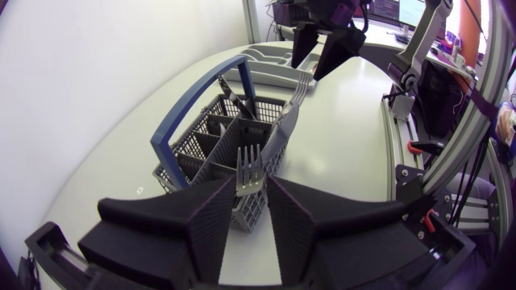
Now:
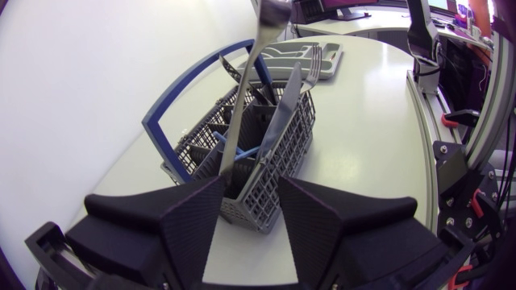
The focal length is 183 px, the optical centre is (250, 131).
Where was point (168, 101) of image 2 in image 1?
[178, 120]
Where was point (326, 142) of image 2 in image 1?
[301, 153]
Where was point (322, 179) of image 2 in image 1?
hidden
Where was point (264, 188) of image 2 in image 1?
[253, 196]
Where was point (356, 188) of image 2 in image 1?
hidden
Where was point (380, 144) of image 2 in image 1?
[348, 160]
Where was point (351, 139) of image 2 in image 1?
[323, 153]
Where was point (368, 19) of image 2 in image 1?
hidden
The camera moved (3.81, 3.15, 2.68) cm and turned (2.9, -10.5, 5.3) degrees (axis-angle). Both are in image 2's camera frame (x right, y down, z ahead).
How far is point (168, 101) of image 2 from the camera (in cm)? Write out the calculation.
In image 1: (178, 120)
Lens distortion: too large to triangulate
Depth by eye ≈ 16.1 cm
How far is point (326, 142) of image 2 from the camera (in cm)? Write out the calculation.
In image 1: (301, 153)
Lens distortion: too large to triangulate
Depth by eye ≈ 32.6 cm
